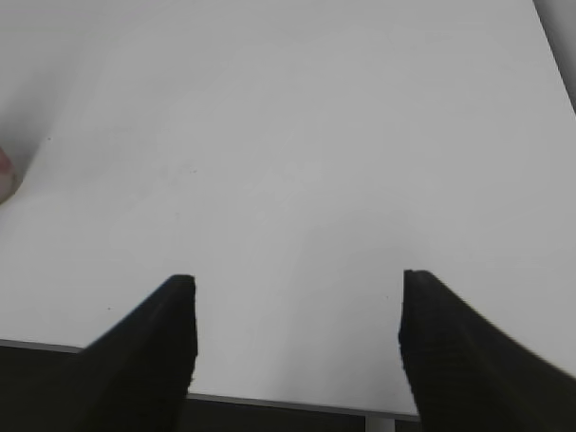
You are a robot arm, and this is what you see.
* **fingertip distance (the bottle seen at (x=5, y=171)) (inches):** 16.1
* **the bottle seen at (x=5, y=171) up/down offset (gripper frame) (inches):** 2.7 down
